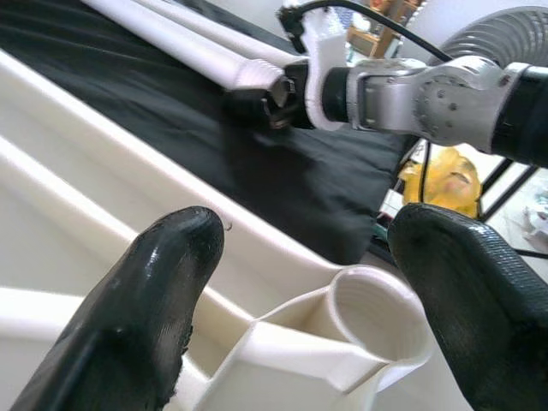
depth to pixel column 425, row 124 (centimeters)	25.6
pixel column 235, row 194 rearward offset from pixel column 457, row 258 (centimeters)	20.8
sensor-to-pixel column 72, row 206 distance (centimeters)	18.2
pixel column 235, row 194 ↔ pixel column 486, row 366 distance (centimeters)	23.1
